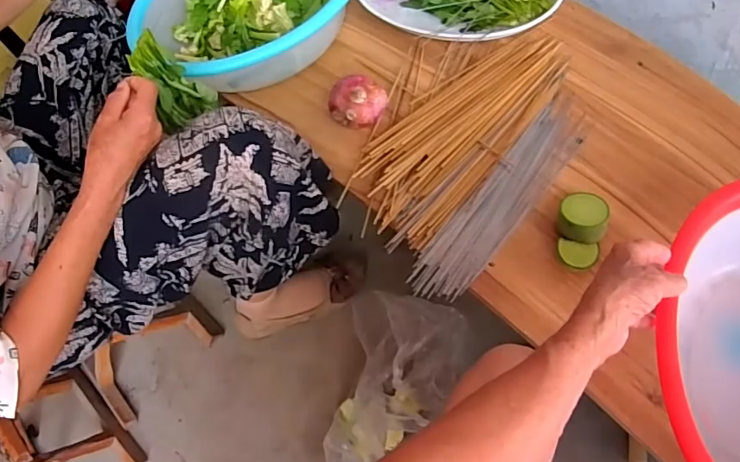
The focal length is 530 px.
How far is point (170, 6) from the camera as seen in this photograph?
0.81 metres

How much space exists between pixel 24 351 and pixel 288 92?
1.676 feet

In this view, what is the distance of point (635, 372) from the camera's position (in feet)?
1.71

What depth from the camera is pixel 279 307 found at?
85.4 cm

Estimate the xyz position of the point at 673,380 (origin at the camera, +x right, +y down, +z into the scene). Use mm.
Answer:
(274, 124, 403)

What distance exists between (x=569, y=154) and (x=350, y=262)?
0.44 m

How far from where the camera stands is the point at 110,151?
484 millimetres

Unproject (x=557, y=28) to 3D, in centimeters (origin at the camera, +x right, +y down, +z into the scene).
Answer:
(29.2, -30.9, 73.5)

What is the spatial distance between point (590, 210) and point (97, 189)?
0.53 meters

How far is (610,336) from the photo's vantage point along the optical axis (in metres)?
0.36

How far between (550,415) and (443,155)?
0.39 meters

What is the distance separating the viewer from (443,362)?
2.361ft

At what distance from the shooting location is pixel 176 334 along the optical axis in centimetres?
93.4

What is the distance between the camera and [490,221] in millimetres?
625

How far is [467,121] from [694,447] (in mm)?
471

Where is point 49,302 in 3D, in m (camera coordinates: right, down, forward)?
(-0.303, 0.064, 0.435)

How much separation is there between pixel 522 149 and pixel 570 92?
0.427 ft

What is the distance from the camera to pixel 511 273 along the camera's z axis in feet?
1.94
